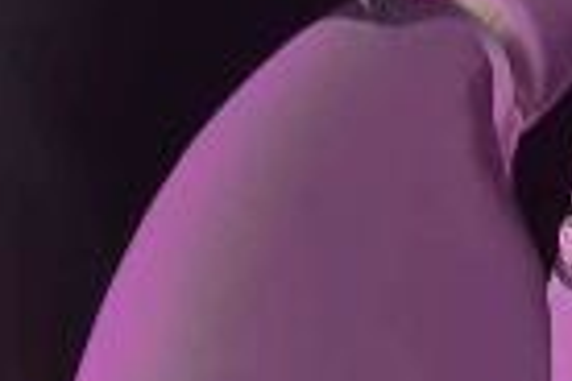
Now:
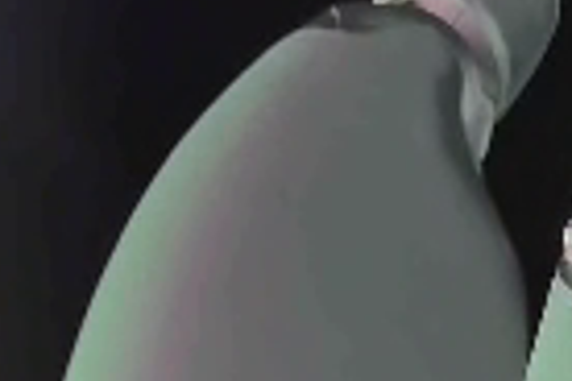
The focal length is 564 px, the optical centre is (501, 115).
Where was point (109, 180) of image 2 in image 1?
[103, 194]
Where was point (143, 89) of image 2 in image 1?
[134, 102]
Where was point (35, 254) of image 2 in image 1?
[29, 271]
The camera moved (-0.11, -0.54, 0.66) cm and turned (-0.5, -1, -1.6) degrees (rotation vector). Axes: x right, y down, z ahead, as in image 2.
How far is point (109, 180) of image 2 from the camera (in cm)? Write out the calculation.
Match in image 1: (103, 194)
Lens distortion: too large to triangulate
Depth by eye ≈ 67.6 cm
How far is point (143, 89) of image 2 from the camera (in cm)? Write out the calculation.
Match in image 1: (134, 102)
Lens distortion: too large to triangulate
Depth by eye ≈ 69.3 cm
